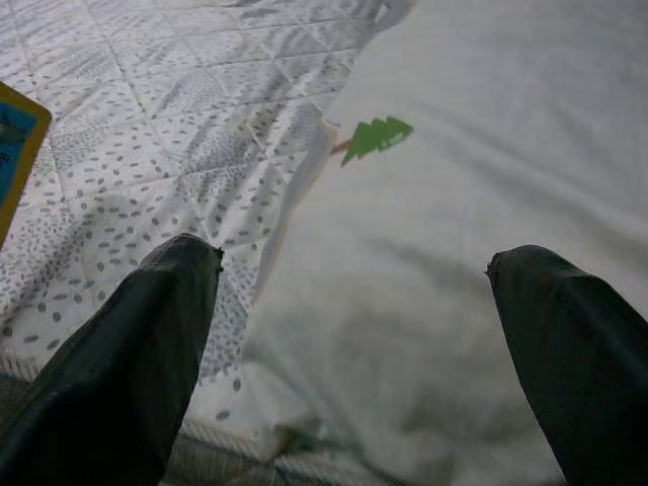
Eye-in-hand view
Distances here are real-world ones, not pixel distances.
**What distance is there between the spot at pixel <528, 218> and the spot at pixel <243, 24>?**
Roughly 58.8 cm.

**Of the two, the spot at pixel <194, 258> and the spot at pixel <322, 109>, which is closest to the camera?**
The spot at pixel <194, 258>.

**What's the depth to the spot at pixel <528, 218>?**
Roughly 17.3 cm.

**Which has more distance from the camera: the spot at pixel <469, 168> or the spot at pixel <497, 301>?**
The spot at pixel <469, 168>.

